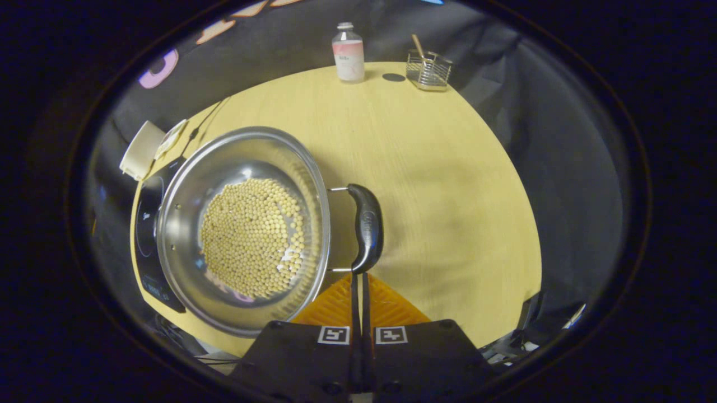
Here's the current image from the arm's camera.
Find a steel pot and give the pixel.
[246, 229]
